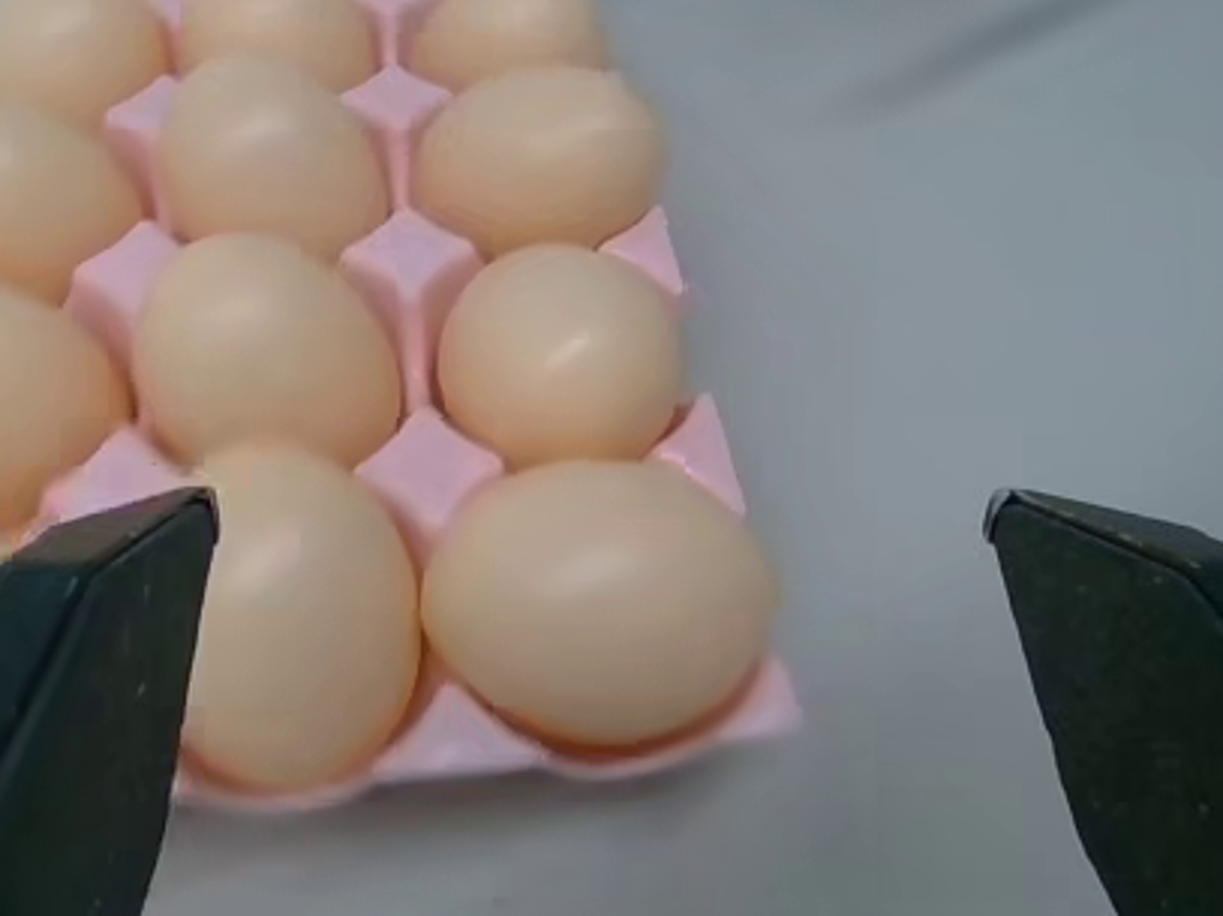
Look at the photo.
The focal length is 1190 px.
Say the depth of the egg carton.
6.8 inches
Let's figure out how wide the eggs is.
1.9 inches
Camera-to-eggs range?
5.9 inches
